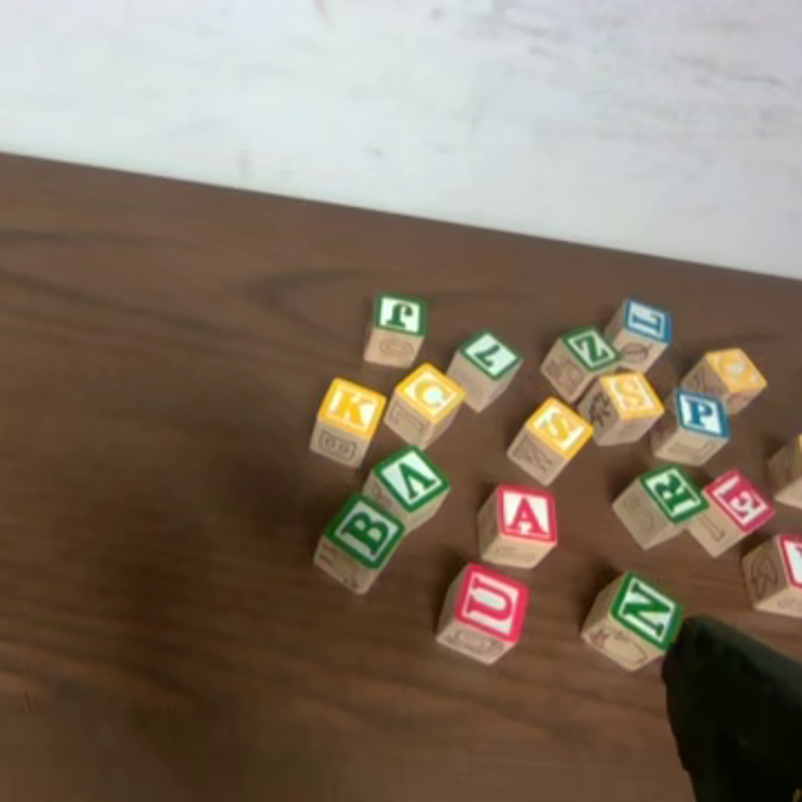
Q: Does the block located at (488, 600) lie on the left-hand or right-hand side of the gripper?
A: right
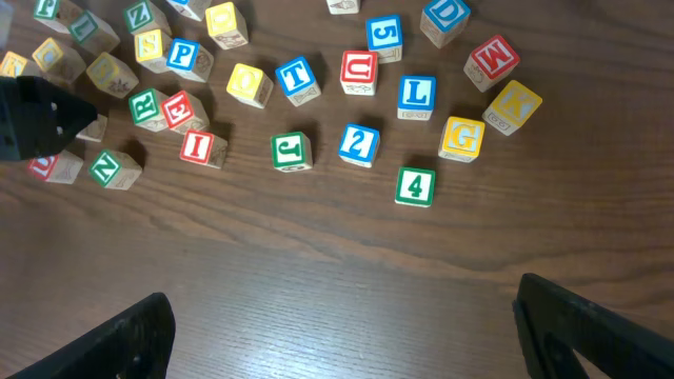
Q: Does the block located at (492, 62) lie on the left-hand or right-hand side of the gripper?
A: right
